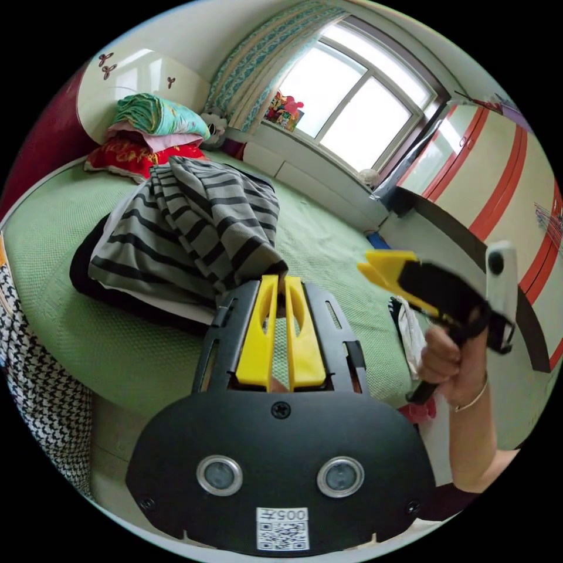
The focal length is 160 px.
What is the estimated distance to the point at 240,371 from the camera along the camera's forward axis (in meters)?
0.063

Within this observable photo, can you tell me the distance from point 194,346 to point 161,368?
2.15 inches

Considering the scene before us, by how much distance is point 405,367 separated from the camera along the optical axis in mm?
378

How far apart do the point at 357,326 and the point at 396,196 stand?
1373 mm

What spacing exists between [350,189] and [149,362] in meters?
1.714

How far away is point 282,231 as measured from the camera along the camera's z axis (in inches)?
20.58

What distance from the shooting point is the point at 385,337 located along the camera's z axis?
17.11 inches

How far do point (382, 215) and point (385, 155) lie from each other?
27.14 inches

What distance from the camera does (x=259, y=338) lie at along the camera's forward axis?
0.077m

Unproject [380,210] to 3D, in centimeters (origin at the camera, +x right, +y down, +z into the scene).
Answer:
(100.5, -78.2, 144.8)

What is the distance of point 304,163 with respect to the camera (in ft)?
3.828

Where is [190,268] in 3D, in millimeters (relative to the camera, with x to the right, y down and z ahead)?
(-102, -19, 162)

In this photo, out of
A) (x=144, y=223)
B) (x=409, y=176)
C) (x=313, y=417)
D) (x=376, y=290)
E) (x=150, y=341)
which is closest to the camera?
(x=313, y=417)

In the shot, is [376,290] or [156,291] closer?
[156,291]

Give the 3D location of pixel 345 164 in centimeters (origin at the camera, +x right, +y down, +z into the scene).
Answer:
(61.0, -121.8, 133.2)

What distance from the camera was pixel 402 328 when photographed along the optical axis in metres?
0.453

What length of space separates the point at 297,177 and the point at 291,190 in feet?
0.725

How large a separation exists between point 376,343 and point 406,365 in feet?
0.470

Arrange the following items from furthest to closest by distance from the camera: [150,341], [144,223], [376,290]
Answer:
[376,290] → [150,341] → [144,223]

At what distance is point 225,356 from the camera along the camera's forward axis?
0.222 feet

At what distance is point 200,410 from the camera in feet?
0.143

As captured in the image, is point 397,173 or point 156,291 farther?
point 397,173

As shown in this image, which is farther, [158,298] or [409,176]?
[409,176]
